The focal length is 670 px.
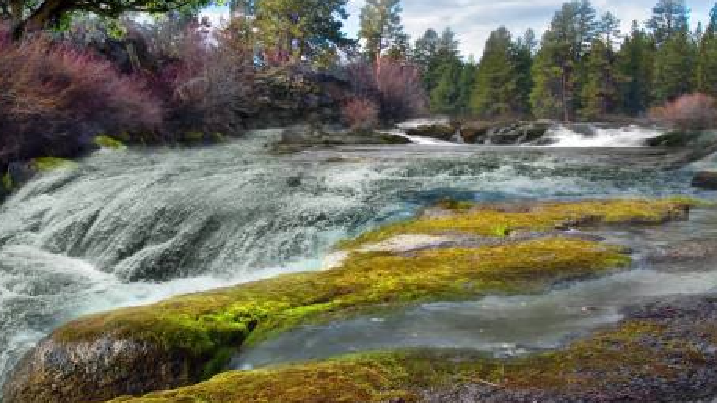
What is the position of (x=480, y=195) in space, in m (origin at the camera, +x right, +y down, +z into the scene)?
(2.63, -0.13, 14.22)

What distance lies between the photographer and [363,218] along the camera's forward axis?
11.5 metres

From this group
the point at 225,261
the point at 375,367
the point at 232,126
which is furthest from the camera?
the point at 232,126

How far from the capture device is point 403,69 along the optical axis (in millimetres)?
63344

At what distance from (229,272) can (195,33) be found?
36.2m

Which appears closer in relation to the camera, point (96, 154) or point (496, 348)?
point (496, 348)

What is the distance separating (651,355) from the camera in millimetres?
4237

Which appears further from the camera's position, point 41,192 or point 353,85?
point 353,85

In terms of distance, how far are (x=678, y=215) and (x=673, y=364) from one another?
282 inches

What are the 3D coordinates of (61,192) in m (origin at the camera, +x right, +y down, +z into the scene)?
(-6.58, -0.22, 15.62)

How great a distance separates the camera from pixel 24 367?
215 inches

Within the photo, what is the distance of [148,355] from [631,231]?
6.81m

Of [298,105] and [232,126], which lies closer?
[232,126]

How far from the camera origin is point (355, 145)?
30.1 metres

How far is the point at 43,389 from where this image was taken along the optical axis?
5.14 m

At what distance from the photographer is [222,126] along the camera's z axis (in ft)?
115

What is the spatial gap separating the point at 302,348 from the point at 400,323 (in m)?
0.82

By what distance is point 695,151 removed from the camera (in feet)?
77.2

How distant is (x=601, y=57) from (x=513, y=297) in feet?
254

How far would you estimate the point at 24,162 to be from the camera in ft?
58.8

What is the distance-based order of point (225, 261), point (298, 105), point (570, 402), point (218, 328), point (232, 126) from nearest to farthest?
point (570, 402), point (218, 328), point (225, 261), point (232, 126), point (298, 105)

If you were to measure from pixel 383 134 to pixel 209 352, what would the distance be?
3140 centimetres

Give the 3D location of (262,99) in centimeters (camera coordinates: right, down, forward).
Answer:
(-651, -702, 4675)
